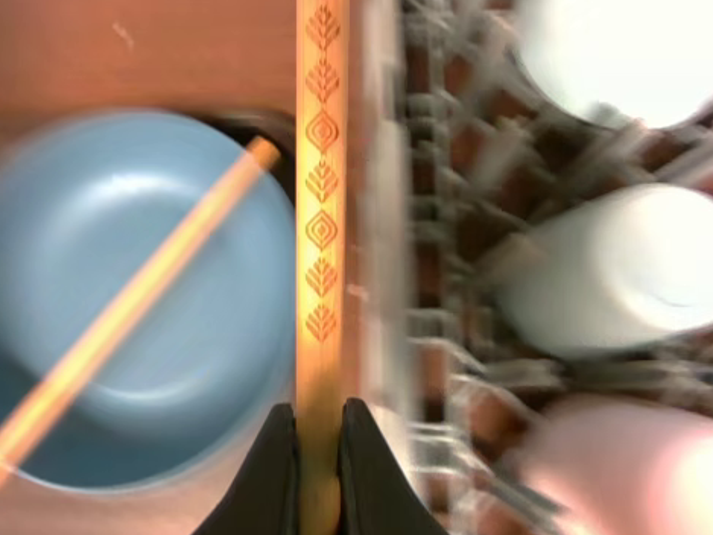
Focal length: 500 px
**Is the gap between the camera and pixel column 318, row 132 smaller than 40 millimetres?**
no

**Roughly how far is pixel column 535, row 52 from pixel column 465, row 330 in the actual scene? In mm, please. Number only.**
152

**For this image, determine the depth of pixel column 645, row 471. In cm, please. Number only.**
18.4

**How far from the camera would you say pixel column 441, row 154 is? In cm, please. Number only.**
30.5

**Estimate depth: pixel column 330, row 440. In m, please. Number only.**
0.082

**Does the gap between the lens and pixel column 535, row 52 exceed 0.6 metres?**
no

